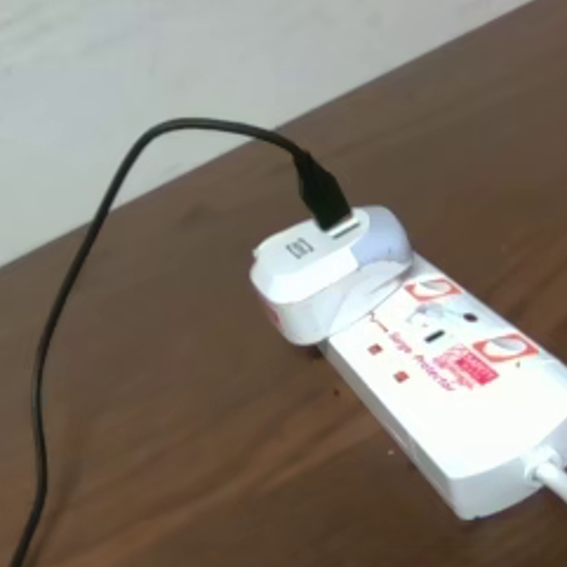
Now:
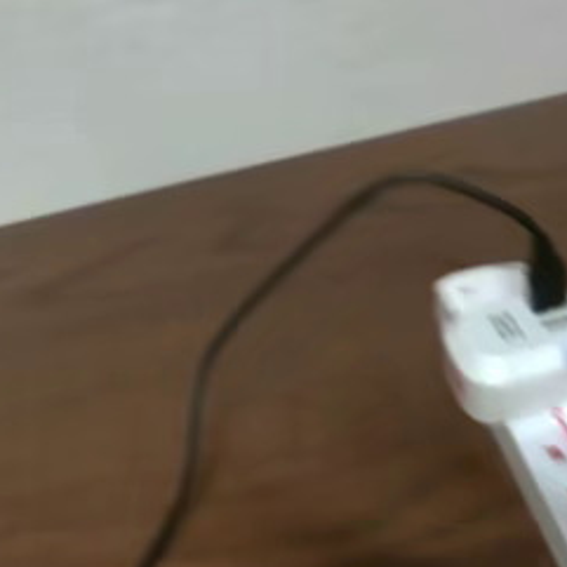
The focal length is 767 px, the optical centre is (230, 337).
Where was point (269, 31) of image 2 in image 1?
[71, 90]
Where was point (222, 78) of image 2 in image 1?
[40, 143]
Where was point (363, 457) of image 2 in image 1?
[215, 420]
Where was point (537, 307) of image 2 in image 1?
[325, 225]
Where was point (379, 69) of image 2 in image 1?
[184, 103]
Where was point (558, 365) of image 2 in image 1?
[353, 267]
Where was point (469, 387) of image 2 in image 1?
[280, 311]
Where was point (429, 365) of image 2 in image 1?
[266, 326]
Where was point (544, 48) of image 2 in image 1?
[328, 52]
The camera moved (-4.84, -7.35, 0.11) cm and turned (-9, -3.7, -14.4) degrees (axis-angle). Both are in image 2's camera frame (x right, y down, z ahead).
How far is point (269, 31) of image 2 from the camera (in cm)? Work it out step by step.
In image 1: (71, 90)
Lens distortion: small
Without the rotation = (71, 90) rotated by (9, 3.7, 14.4) degrees = (198, -76)
Parallax in y = -76 - 31 = -107 px
Pixels from centre = -76 - 337 = -413 px
Depth = (focal length * move down - pixels from centre * move ahead) / parallax = (767 * (-7.35) - (-413) * 0.11) / (-107) = (-5637.45 - (-45.43)) / (-107) = -5592.02 / (-107) = 52.3 cm
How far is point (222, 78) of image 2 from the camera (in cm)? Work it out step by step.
In image 1: (40, 143)
Lens distortion: small
Without the rotation = (40, 143) rotated by (9, 3.7, 14.4) degrees = (154, -25)
Parallax in y = -25 - 78 = -103 px
Pixels from centre = -25 - 337 = -362 px
Depth = (focal length * move down - pixels from centre * move ahead) / parallax = (767 * (-7.35) - (-362) * 0.11) / (-103) = (-5637.45 - (-39.82)) / (-103) = -5597.63 / (-103) = 54.3 cm
